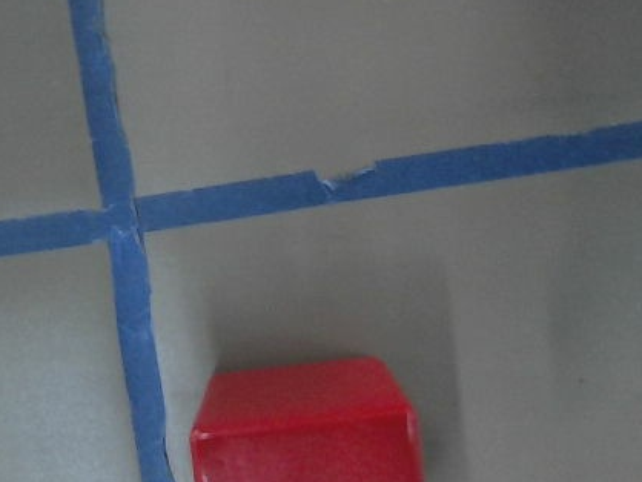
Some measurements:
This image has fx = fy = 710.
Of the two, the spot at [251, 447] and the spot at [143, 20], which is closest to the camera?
the spot at [251, 447]
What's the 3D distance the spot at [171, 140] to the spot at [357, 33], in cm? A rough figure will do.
6 centimetres
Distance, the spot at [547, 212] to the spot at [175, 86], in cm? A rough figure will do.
11 centimetres
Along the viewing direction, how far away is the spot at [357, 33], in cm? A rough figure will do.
19 centimetres
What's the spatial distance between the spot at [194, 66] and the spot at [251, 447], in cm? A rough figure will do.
10 centimetres
